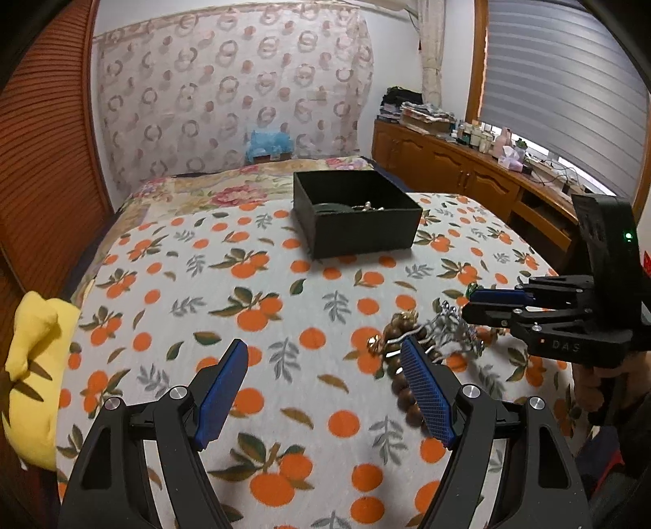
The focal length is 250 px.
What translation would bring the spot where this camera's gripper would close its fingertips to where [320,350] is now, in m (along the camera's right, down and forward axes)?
(-0.004, 0.024, 0.061)

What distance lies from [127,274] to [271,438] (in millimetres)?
253

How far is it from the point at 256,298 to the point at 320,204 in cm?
18.1

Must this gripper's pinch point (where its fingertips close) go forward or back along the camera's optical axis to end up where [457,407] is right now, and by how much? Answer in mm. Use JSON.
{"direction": "back", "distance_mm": 63}

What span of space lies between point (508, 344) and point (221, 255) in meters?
0.328

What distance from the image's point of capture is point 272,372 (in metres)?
0.174

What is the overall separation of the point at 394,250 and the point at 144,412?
290 mm

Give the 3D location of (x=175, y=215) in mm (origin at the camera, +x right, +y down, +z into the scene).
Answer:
(-644, -264, 913)

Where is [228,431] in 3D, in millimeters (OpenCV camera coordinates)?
(-65, 104, 137)

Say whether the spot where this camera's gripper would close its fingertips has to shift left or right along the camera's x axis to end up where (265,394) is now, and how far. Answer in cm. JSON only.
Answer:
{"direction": "left", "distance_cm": 4.2}

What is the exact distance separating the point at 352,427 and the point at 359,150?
2341 millimetres

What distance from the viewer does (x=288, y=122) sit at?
1.789m

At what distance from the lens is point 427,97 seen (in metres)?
1.618

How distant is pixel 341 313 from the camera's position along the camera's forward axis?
0.221 meters

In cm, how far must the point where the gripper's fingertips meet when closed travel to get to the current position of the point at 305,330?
7.8

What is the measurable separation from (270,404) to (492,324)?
17.5 centimetres

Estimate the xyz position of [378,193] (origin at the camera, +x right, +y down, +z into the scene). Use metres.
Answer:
(0.078, -0.124, 0.352)

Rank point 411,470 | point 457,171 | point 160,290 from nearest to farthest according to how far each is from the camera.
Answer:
point 411,470, point 160,290, point 457,171

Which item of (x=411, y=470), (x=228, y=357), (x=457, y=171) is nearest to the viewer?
(x=228, y=357)

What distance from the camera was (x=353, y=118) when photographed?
1887mm

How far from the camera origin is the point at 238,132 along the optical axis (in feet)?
5.595

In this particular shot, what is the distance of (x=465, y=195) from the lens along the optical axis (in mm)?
1347

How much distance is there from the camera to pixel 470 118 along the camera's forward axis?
1.450m

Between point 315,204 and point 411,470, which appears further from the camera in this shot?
point 315,204

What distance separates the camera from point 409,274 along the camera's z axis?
26.6cm

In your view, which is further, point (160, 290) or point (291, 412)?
point (160, 290)

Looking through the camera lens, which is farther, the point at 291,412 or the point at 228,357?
the point at 291,412
